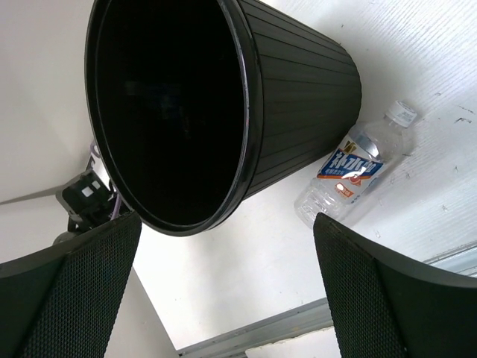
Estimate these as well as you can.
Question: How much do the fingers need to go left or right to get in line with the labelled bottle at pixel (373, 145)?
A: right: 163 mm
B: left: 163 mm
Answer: A

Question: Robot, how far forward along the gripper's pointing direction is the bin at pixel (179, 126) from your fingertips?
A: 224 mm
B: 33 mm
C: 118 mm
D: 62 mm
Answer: A

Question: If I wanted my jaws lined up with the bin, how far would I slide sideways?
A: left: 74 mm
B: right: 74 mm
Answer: A

